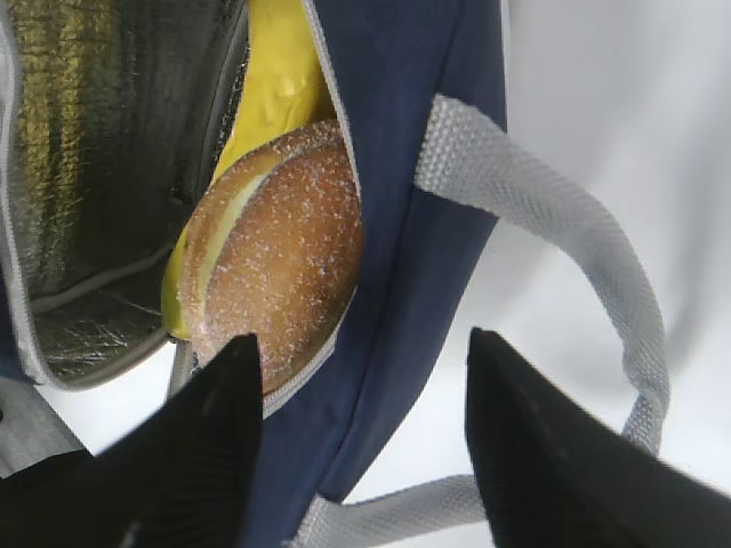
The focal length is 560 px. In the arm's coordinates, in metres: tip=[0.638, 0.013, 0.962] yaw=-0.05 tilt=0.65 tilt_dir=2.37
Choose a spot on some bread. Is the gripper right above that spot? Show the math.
Bread: pixel (280, 257)
Spot straight below the gripper: (533, 301)
Gap right in the picture ≈ -0.043 m
Gap up in the picture ≈ 0.024 m
Picture right, in the arm's axes = (cos(yaw), sin(yaw)) = (cos(-0.05), sin(-0.05)) = (0.999, -0.050)
Picture up, in the arm's axes = (-sin(yaw), cos(yaw)) = (0.050, 0.999)
Move = gap right × picture right + gap up × picture up = -0.043 × (0.999, -0.050) + 0.024 × (0.050, 0.999) = (-0.042, 0.026) m
Target = tip + move = (0.638, 0.013) + (-0.042, 0.026) = (0.596, 0.039) m
Distance to move = √((-0.042)² + 0.026²) = 0.049 m
Lined up (within 0.02 m)? 0.049 ≥ 0.02, so no
